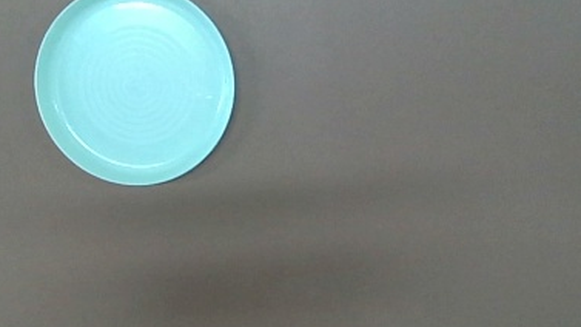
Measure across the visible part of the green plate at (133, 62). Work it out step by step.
Physical size: about 18.4 cm
Opposite edges: (34, 84), (233, 84)
Size in the image = 233 - 34 = 199 px
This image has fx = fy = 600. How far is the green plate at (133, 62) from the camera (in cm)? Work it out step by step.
Depth = focal length * physical size / size in the image = 600 * 18.4 / 199 = 55.5 cm
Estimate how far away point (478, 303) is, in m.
0.588
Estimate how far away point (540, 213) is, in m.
0.567
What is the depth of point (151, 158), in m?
0.574
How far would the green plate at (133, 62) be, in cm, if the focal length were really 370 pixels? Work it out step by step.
Depth = focal length * physical size / size in the image = 370 * 18.4 / 199 = 34.2 cm
